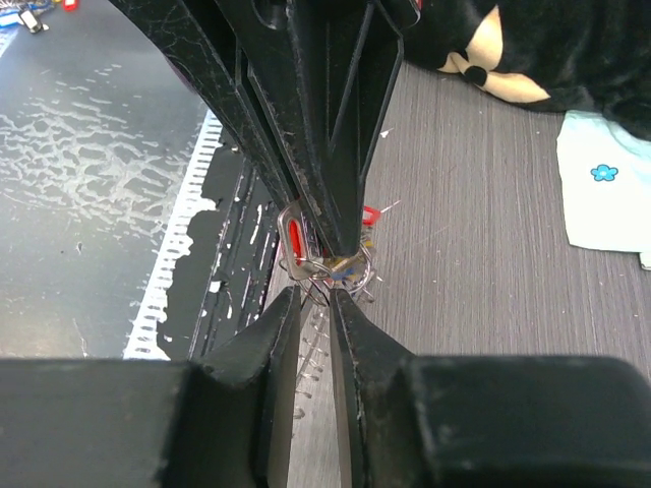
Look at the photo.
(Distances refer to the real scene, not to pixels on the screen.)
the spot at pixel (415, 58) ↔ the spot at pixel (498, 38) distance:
109 mm
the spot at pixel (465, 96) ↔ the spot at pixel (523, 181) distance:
140 mm
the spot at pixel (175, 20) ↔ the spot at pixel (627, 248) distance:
486 mm
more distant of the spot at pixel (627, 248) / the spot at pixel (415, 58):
the spot at pixel (415, 58)
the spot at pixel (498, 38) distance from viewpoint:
448 mm
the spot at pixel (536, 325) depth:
398 mm
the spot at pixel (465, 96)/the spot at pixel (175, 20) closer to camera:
the spot at pixel (175, 20)
